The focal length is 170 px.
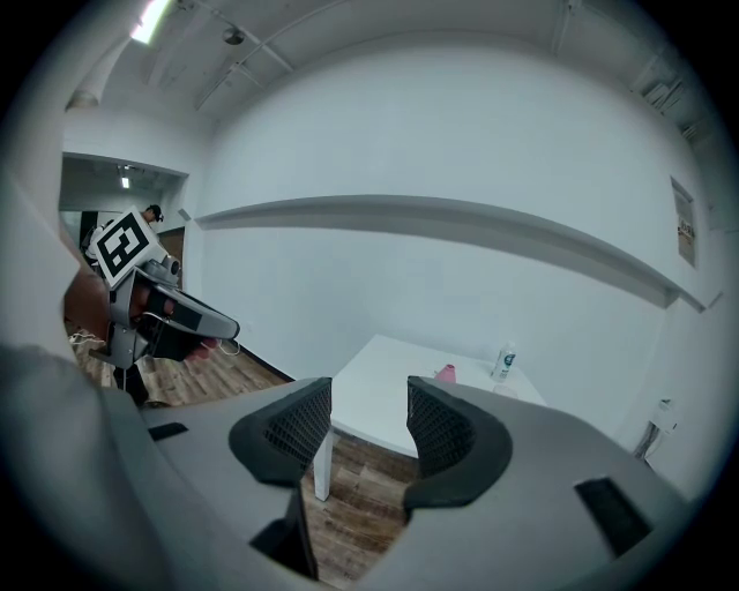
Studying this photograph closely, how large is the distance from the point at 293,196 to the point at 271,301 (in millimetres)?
844

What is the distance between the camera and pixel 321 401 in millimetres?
97

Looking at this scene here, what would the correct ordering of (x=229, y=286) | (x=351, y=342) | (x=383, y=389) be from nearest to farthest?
1. (x=383, y=389)
2. (x=351, y=342)
3. (x=229, y=286)

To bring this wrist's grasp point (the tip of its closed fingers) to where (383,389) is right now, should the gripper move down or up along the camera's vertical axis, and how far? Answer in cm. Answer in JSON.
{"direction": "down", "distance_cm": 25.4}

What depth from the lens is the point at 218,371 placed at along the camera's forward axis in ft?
4.153

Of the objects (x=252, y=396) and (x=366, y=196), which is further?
(x=366, y=196)

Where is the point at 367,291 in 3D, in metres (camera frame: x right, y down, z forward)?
(0.002, -0.013, 1.020)

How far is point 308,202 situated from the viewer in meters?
1.045

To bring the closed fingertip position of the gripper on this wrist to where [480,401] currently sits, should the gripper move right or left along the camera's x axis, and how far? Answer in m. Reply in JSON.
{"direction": "right", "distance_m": 0.062}

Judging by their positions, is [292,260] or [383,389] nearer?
[383,389]

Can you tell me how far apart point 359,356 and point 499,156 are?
3.568 ft

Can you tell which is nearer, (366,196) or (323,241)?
(366,196)

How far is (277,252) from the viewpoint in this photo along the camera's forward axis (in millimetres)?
1284

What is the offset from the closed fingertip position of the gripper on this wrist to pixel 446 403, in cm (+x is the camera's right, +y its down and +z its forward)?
(4.5, 0.0, -3.4)

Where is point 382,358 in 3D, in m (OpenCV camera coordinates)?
(0.065, 0.274, 0.713)

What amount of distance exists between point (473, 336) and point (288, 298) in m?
1.260

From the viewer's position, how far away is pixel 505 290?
2.427 ft

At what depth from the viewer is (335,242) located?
1076 mm

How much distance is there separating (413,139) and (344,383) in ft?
3.624

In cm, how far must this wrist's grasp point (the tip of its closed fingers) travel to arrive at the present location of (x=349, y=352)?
106.5

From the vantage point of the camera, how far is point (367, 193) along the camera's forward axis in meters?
0.800

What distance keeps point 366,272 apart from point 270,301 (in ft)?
2.939

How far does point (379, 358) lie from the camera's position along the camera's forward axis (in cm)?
70.9

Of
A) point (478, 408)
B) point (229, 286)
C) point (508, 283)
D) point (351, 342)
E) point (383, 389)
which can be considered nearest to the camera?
point (478, 408)

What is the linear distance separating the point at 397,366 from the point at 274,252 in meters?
1.246

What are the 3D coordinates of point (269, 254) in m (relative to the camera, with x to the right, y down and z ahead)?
(-0.808, -0.325, 1.324)

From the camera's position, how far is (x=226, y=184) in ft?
4.339
